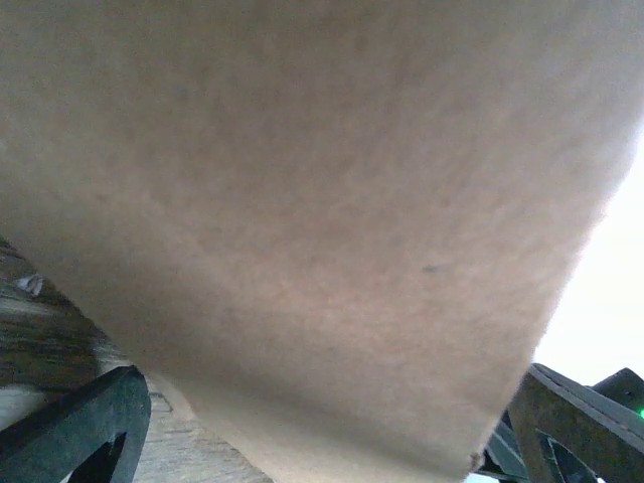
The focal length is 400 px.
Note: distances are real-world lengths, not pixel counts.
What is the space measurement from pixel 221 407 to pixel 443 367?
67mm

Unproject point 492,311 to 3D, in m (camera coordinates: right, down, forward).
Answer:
(0.028, 0.011, 0.067)

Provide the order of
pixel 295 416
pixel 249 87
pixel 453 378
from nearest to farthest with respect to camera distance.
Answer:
pixel 249 87
pixel 453 378
pixel 295 416

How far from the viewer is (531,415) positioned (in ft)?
0.278

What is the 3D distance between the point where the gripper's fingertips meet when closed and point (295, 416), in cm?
1.6

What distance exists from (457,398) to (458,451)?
0.027 meters

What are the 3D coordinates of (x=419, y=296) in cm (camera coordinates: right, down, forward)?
(1.6, 0.9, 6.7)

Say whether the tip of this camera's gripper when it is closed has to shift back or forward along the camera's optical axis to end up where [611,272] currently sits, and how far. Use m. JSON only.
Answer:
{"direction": "forward", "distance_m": 0.531}

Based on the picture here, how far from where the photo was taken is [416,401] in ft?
0.292

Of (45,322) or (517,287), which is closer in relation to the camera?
(517,287)

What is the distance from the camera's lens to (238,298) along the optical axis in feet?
0.244

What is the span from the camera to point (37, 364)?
0.086 metres

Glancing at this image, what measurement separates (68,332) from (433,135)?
9.2 cm

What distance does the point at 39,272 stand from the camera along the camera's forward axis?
0.279ft

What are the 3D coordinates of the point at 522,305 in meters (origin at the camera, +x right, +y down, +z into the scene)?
(0.033, 0.010, 0.065)

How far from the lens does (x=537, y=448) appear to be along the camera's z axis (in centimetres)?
8.3

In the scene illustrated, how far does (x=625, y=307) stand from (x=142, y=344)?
731mm

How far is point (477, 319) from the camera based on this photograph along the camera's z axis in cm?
6.9

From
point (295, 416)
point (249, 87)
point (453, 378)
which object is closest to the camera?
point (249, 87)

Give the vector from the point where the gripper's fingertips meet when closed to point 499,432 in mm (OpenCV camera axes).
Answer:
(104, 78, 140)

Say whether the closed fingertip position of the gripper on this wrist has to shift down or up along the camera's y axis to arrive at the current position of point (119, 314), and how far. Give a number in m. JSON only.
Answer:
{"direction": "up", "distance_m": 0.019}

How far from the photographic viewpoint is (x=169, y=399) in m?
0.117

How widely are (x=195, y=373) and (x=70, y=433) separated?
0.111 ft

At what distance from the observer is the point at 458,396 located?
0.280ft

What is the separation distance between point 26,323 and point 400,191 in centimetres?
8.4

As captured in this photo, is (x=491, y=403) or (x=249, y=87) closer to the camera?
(x=249, y=87)

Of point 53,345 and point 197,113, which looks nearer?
point 197,113
